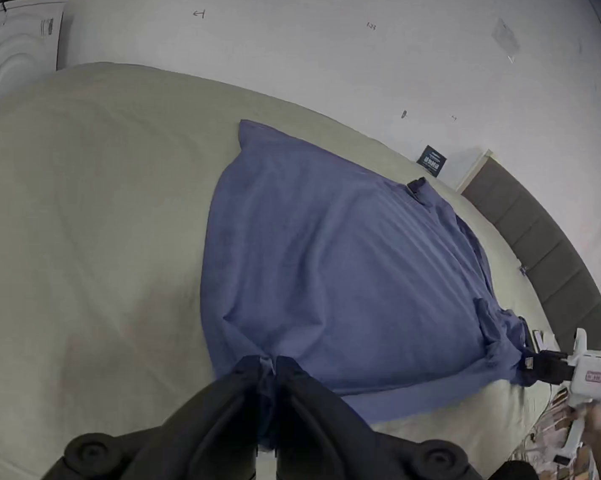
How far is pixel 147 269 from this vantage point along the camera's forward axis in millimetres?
158

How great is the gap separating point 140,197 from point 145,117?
0.772 ft

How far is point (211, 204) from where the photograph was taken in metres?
0.236

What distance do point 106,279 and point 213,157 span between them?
22.2 centimetres

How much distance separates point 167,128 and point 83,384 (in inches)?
14.47

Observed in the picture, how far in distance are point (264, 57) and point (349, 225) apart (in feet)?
2.902

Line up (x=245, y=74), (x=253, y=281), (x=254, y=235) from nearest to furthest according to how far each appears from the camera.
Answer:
(x=253, y=281)
(x=254, y=235)
(x=245, y=74)

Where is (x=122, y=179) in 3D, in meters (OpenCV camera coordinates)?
(-0.188, -0.071, 0.206)

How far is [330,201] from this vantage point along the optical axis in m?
0.320

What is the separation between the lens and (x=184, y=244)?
19.0 cm

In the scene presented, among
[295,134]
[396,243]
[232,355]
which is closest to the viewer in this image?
[232,355]

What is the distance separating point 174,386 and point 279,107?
796 millimetres

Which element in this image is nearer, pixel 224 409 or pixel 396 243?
pixel 224 409

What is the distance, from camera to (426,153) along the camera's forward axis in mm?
1162

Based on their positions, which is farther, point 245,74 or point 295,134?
point 245,74

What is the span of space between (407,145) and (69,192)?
1320 mm

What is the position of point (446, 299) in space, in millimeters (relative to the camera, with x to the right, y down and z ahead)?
(209, 79, 297)

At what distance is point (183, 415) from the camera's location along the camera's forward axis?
0.055 meters

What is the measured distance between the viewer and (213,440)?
5.0 cm

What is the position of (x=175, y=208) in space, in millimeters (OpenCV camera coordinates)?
(-121, -32, 212)

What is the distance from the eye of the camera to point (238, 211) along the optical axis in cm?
24.4

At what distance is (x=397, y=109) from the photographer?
991 millimetres

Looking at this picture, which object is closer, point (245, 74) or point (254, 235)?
point (254, 235)
